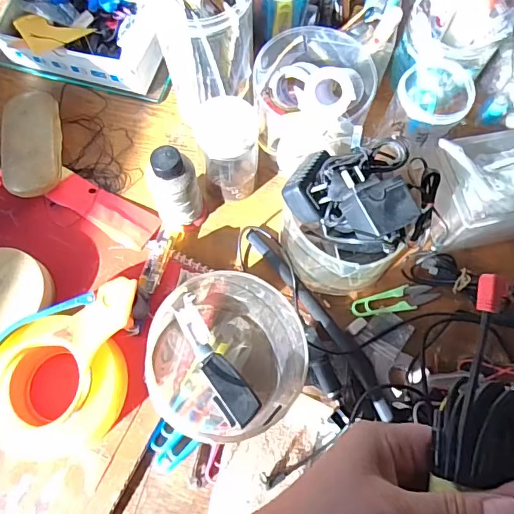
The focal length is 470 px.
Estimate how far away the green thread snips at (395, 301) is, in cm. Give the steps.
Edge pixels: (350, 308), (440, 293)
Actual span ≈ 9.6 cm
Apparent span = √((440 - 350)² + (308 - 293)²) = 91 px
Depth = focal length × actual span / apparent span = 470 × 9.6 / 91 = 49.6 cm
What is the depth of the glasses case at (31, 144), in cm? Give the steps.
Edge pixels: (30, 91), (32, 198)
Actual span ≈ 13.0 cm
Apparent span = √((32 - 30)² + (198 - 91)²) = 107 px
Depth = focal length × actual span / apparent span = 470 × 13.0 / 107 = 57.1 cm
